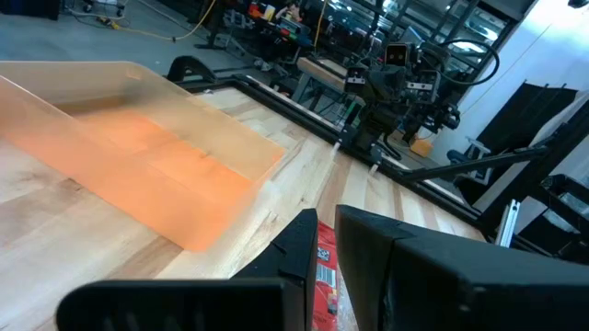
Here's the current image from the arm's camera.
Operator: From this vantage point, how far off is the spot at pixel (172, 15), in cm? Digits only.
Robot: 497.1
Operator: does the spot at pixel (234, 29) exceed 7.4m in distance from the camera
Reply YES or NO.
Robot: NO
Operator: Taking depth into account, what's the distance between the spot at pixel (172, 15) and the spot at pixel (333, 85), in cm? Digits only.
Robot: 399.4
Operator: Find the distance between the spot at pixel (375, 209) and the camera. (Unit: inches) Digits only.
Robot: 22.8
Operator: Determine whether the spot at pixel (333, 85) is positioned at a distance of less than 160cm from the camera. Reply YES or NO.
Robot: NO
